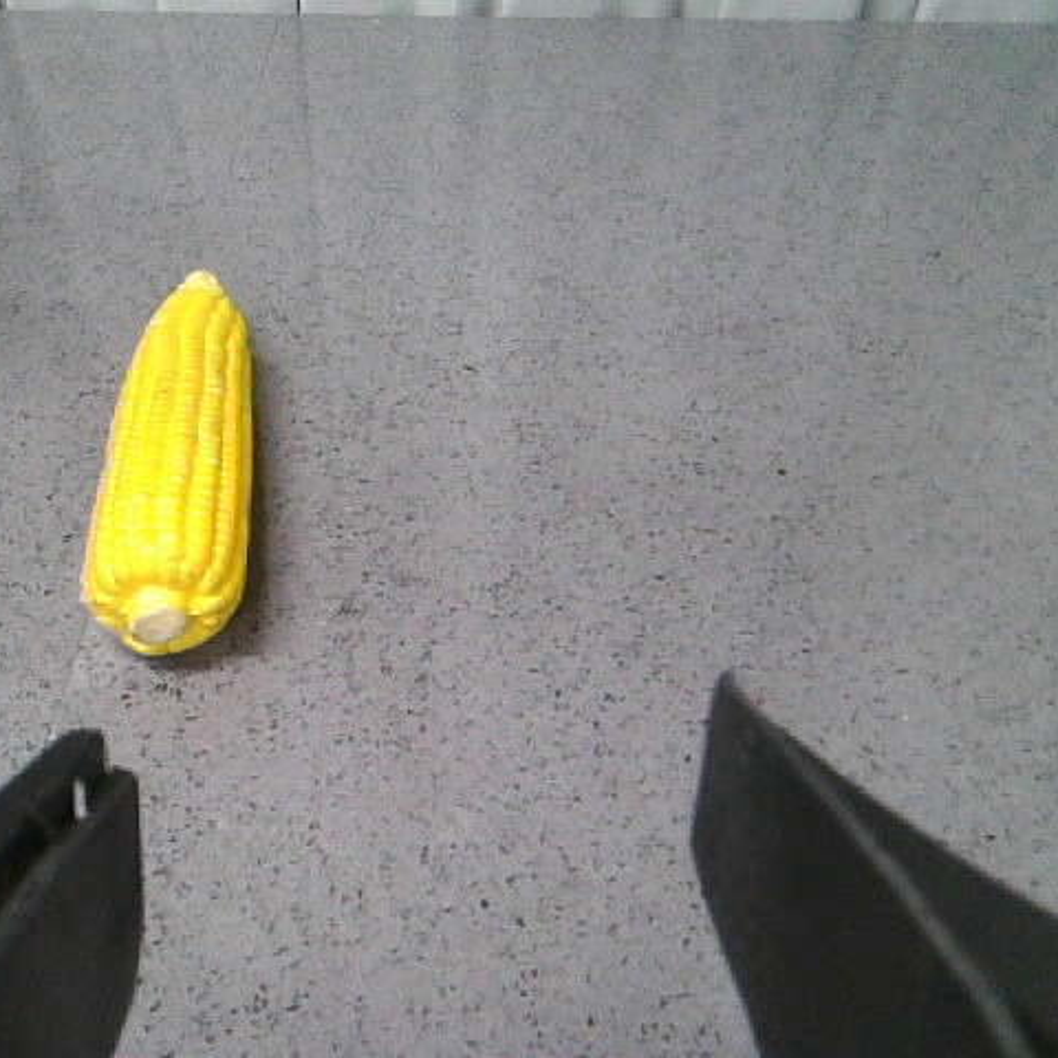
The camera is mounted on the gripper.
1. How wide does the hand have to open to take the corn at (164,567), in cm? Number only.
4.5
